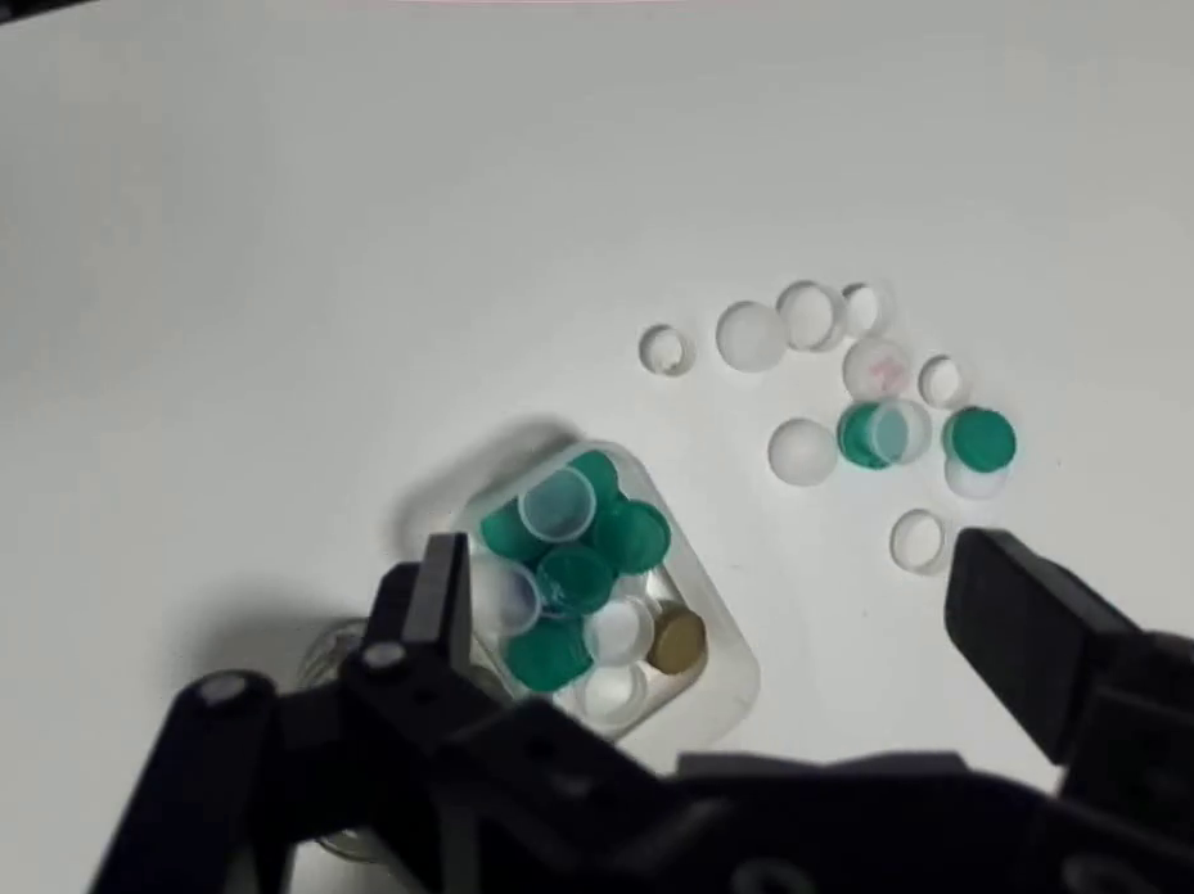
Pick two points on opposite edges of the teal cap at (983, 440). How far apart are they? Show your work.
Real size ≈ 4.6 cm
Opposite edges: (948, 422), (1013, 455)
Apparent size = √((1013 - 948)² + (455 - 422)²) = 73 px
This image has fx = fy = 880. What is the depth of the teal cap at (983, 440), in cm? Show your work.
Depth = focal length × real size / apparent size = 880 × 4.6 / 73 = 55.5 cm
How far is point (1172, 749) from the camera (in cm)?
9.1
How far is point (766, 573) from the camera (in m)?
0.529
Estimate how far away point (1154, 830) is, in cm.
8.0
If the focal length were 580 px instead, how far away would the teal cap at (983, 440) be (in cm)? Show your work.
Depth = focal length × real size / apparent size = 580 × 4.6 / 73 = 36.5 cm
